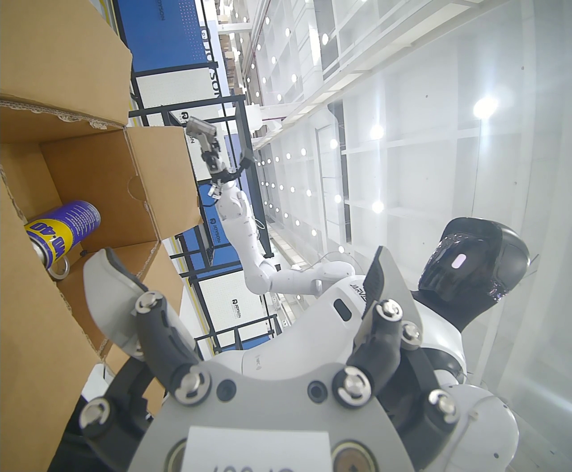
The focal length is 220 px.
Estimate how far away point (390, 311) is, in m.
0.08
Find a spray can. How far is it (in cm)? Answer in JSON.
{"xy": [62, 227], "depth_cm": 29.1}
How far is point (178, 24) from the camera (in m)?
2.33
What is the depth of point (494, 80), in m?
1.98
